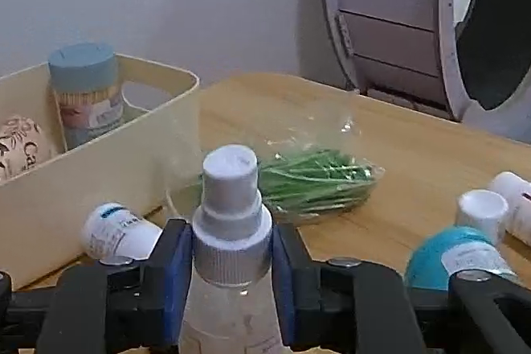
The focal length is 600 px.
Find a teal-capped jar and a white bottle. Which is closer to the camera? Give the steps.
Teal-capped jar: at (84, 71), depth: about 40.4 cm
White bottle: at (231, 343), depth: about 14.7 cm
Depths: 14.7 < 40.4
Answer: white bottle
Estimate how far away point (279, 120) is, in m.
0.49
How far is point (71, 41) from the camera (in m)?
1.01
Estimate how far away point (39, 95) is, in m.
0.44
